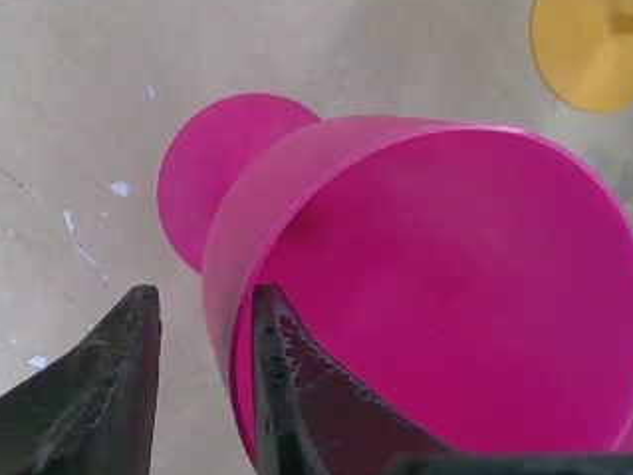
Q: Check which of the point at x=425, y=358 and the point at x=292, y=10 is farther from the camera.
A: the point at x=292, y=10
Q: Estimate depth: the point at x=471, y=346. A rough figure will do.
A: 8 inches
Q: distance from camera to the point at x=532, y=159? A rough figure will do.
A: 6 inches
